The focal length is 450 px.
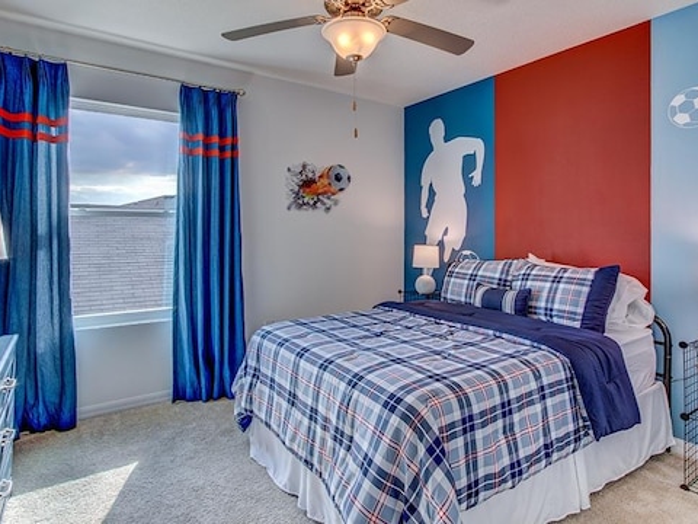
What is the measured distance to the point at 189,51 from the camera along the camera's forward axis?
136 inches

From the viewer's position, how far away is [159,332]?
3556 millimetres

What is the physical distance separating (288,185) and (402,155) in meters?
1.46

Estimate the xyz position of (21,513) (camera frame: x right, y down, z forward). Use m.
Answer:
(-1.56, 1.19, 2.17)

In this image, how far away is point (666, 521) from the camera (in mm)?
2037

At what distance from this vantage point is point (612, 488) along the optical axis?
2301 mm

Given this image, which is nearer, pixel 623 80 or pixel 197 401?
pixel 623 80

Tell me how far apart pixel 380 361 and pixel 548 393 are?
0.78 meters

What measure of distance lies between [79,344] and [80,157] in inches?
52.5

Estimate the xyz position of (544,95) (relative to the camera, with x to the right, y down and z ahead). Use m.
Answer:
(1.55, -1.32, 3.52)

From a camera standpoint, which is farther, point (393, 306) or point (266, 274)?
point (266, 274)

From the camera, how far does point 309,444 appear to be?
2.09 m

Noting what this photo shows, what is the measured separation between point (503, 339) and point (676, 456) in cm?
139

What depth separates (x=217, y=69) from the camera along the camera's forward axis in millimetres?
3717

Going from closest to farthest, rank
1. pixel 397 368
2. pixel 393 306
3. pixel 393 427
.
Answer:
pixel 393 427, pixel 397 368, pixel 393 306

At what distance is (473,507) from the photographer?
1.72m

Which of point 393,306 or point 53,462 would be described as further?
point 393,306

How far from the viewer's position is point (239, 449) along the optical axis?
2796 millimetres

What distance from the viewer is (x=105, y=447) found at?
2824 millimetres

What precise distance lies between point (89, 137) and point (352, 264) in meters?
2.47

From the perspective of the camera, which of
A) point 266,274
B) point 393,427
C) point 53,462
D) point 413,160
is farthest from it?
point 413,160

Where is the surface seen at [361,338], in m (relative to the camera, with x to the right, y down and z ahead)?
(0.07, 0.43, 2.50)

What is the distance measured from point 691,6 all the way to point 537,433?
8.87 ft
